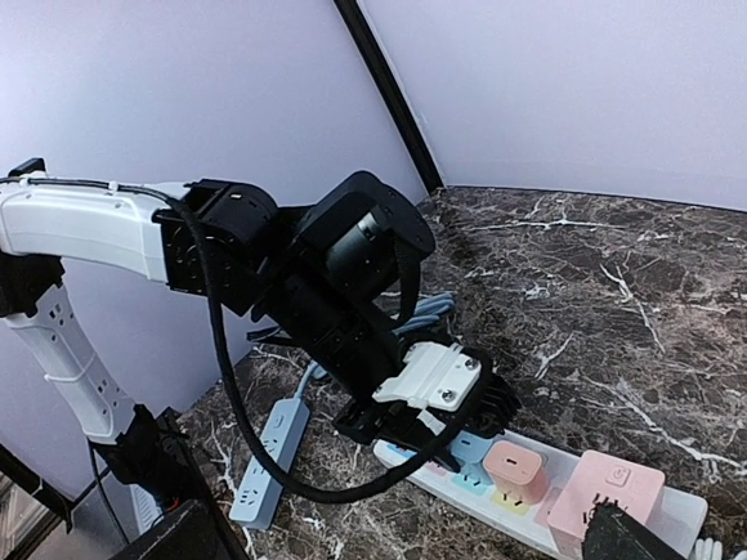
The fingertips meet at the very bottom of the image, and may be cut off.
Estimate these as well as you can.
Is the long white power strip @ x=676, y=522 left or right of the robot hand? right
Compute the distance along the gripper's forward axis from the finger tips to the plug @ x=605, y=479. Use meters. ~0.106 m
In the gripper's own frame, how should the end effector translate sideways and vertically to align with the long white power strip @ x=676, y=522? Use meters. 0.190 m to the right, 0.147 m down
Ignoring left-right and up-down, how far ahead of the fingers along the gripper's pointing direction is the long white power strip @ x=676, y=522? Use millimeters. ~92 mm
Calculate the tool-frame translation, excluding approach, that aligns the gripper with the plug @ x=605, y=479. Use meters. 0.124 m to the right, 0.106 m down
